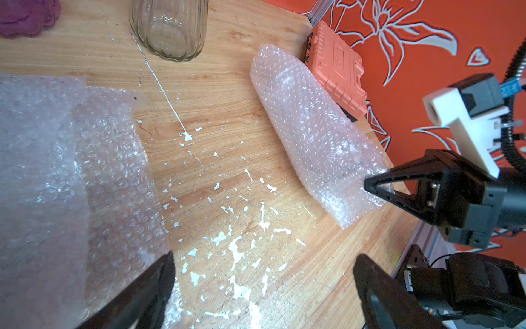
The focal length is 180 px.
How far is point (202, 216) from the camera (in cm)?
22.1
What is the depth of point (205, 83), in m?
0.303
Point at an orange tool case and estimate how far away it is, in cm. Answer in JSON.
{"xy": [333, 62], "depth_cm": 46.7}
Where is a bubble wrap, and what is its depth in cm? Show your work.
Location: (335, 156)
Opposite edges: (251, 67), (377, 208)
Size in pixels = √((377 - 251)² + (208 - 67)²) = 189 px
True size ≈ 28.4 cm
Distance = focal length · true size / size in pixels = 180 · 28.4 / 189 = 27.0 cm
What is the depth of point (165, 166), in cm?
22.2
